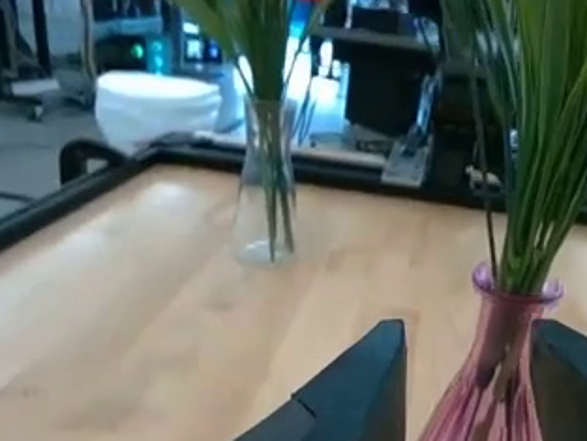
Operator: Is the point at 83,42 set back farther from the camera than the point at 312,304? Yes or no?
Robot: yes
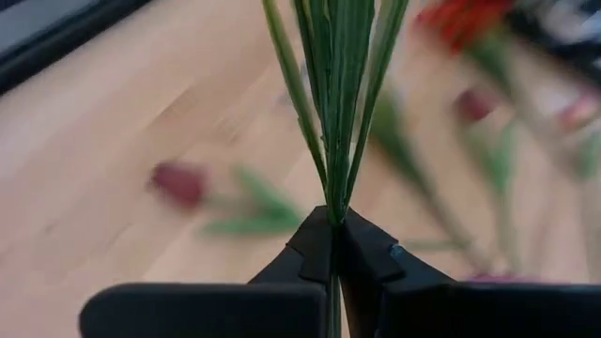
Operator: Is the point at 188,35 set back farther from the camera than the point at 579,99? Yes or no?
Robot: no
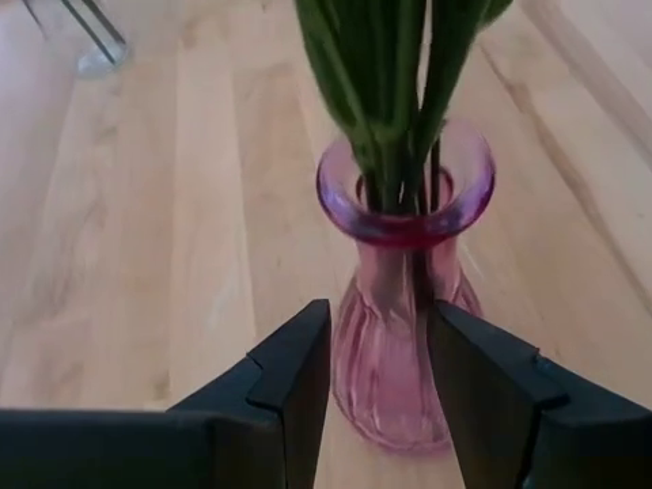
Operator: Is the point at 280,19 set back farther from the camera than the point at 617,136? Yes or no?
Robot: yes
